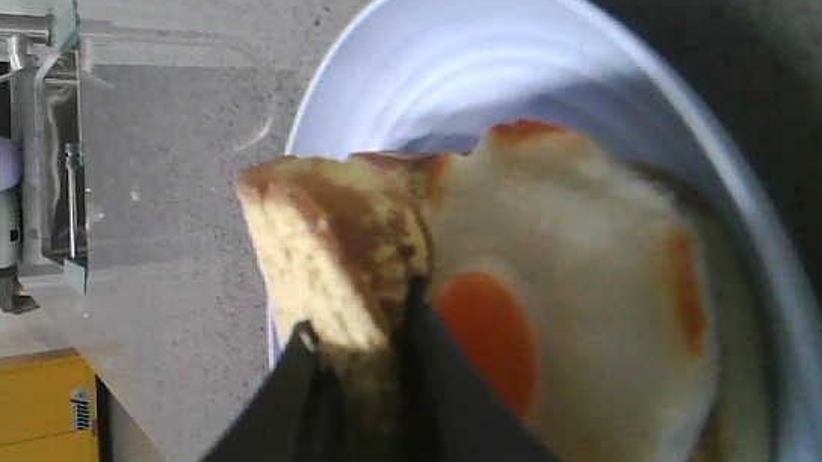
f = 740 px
How should the TCP move, along its own three axes, to reach the egg @ (571, 323) (millimeters)?
31mm to the right, 9mm up and 0mm back in the gripper frame.
The held bread @ (331, 257): how far above or below the gripper axis, as the wrist camera sees it (millimeters)?
Approximately 27mm up.
